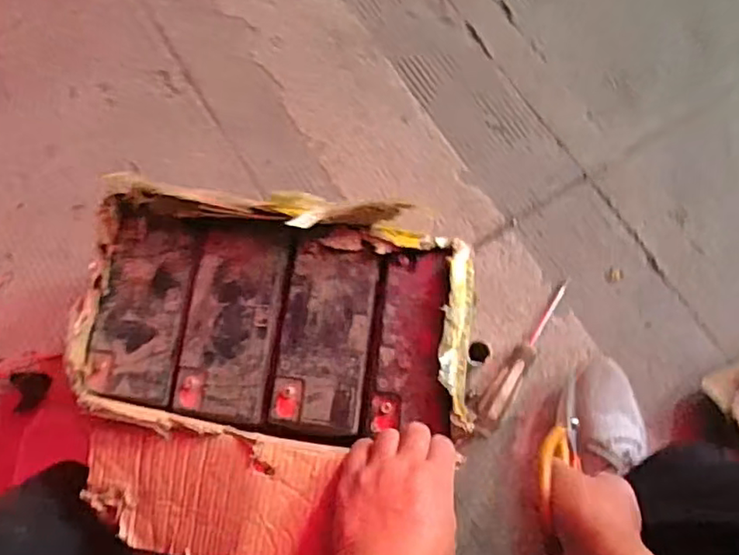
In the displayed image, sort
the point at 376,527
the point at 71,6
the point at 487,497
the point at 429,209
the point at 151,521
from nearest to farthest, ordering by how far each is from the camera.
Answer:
the point at 376,527 → the point at 151,521 → the point at 487,497 → the point at 429,209 → the point at 71,6

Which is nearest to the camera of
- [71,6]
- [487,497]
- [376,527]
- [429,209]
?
[376,527]

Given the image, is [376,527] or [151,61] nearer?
[376,527]

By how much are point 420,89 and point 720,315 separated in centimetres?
45.3

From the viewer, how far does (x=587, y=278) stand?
737mm

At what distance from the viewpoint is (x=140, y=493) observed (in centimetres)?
48.4

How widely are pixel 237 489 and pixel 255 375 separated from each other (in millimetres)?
94

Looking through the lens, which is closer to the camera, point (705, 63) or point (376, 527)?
point (376, 527)

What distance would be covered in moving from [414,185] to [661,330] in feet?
1.095

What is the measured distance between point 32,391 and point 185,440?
10.73 inches

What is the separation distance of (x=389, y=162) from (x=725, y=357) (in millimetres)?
449

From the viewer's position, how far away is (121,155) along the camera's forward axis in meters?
0.767

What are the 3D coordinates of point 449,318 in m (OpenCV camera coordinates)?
(0.065, 0.033, 0.504)

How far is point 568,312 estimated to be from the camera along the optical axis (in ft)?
2.339

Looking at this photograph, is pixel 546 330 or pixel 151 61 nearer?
pixel 546 330

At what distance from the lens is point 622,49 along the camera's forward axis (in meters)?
0.817

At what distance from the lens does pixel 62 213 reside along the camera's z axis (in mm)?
744

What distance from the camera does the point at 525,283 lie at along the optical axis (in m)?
0.727

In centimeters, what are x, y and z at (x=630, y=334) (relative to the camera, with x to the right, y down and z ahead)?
(30.2, 6.6, 72.0)

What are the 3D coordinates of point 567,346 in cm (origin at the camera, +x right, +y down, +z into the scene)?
(22.4, 7.8, 70.4)

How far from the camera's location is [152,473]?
0.482 meters

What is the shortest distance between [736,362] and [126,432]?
0.637 meters

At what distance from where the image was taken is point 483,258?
2.424 ft
